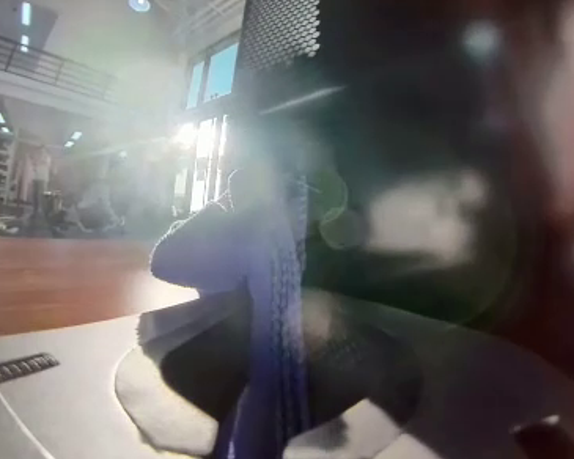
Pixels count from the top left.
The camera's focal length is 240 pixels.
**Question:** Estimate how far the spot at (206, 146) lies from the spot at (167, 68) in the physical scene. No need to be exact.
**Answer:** 333 centimeters

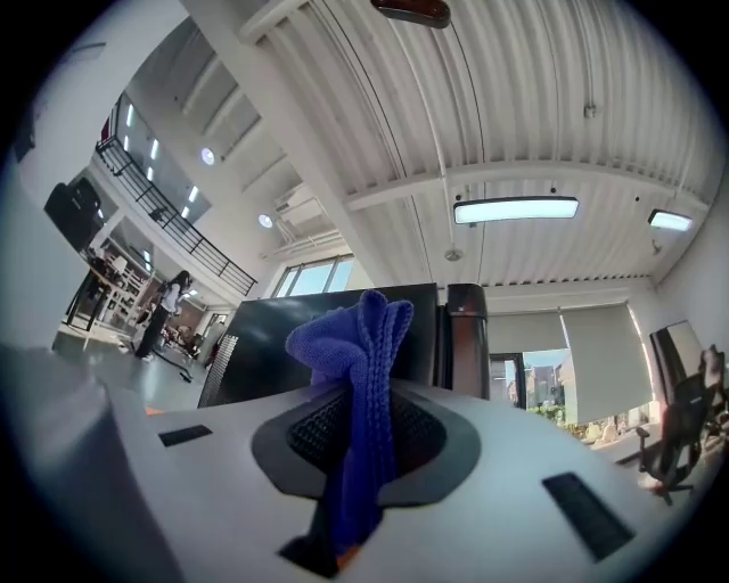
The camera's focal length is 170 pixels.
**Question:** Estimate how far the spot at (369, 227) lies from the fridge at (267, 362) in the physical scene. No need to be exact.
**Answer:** 211 centimeters

